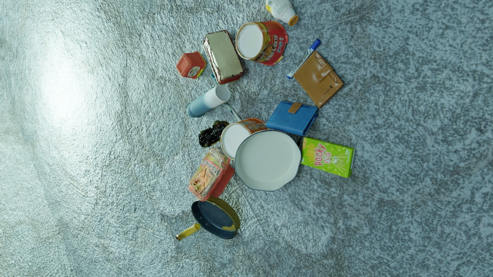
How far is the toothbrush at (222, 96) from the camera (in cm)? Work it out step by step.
Edge pixels: (221, 84), (237, 121)
Real span across the view ≈ 14.2 cm
Span in the image = √((237 − 221)² + (121 − 84)²) = 40 px
Focal length ≈ 350 px
Depth = focal length × real span ÷ span in the image = 350 × 14.2 ÷ 40 = 124.2 cm
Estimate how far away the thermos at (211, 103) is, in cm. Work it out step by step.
Edge pixels: (186, 113), (229, 89)
Real span across the view ≈ 17.5 cm
Span in the image = √((229 − 186)² + (113 − 89)²) = 49 px
Depth = focal length × real span ÷ span in the image = 350 × 17.5 ÷ 49 = 125.0 cm
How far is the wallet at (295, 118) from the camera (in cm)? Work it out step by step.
Edge pixels: (272, 112), (313, 122)
Real span across the view ≈ 12.5 cm
Span in the image = √((313 − 272)² + (122 − 112)²) = 42 px
Depth = focal length × real span ÷ span in the image = 350 × 12.5 ÷ 42 = 104.2 cm
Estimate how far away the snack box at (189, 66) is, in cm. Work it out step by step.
Edge pixels: (176, 65), (206, 65)
Real span across the view ≈ 11.1 cm
Span in the image = 206 − 176 = 30 px
Depth = focal length × real span ÷ span in the image = 350 × 11.1 ÷ 30 = 129.5 cm
